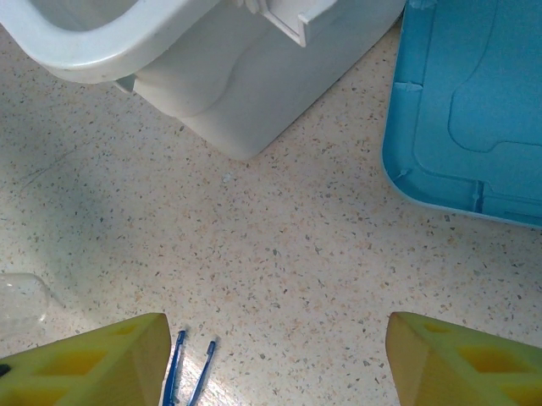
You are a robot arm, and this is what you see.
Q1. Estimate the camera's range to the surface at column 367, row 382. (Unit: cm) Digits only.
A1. 21.7

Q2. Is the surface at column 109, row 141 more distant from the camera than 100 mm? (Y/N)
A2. Y.

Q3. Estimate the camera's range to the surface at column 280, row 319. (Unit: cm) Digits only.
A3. 23.7

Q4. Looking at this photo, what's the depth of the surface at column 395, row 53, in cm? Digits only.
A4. 26.2

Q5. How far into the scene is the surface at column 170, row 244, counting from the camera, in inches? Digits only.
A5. 10.5

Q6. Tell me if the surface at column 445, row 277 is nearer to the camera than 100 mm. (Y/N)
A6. N.

